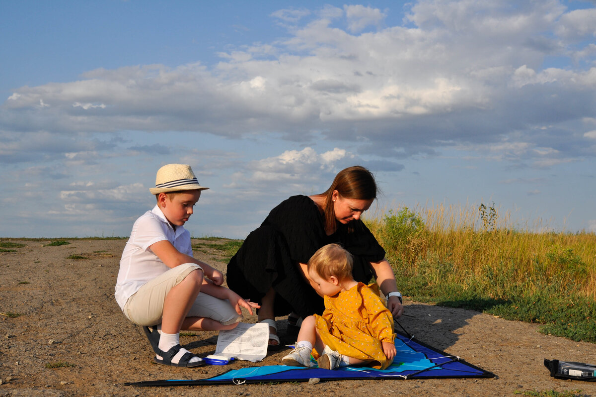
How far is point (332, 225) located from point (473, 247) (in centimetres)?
634

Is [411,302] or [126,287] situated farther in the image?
[411,302]

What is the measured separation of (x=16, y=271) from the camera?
8.18 meters

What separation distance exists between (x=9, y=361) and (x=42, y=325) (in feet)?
4.02

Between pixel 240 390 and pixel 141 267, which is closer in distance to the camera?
pixel 240 390

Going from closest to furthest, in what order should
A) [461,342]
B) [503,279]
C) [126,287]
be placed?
1. [126,287]
2. [461,342]
3. [503,279]

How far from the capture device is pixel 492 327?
551 centimetres

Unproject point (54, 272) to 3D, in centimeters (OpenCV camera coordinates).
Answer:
(-414, 126, 812)

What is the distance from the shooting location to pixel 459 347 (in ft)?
15.0

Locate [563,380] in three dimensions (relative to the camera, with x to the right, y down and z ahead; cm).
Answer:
(205, 140, 370)

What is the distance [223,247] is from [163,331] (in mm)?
9711

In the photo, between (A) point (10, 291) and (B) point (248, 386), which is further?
(A) point (10, 291)

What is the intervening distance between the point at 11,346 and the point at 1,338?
304 millimetres

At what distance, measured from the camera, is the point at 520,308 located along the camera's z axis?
20.6ft

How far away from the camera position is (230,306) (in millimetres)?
3893

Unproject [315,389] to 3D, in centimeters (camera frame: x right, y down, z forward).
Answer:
(12, 128, 320)

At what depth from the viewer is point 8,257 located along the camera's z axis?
9.94 m

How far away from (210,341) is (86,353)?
1069mm

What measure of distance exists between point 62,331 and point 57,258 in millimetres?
5880

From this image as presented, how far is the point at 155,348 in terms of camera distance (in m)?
3.70

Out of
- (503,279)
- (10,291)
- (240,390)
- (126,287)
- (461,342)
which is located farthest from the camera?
(503,279)

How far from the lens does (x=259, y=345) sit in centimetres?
388

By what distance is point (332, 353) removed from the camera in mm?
3529
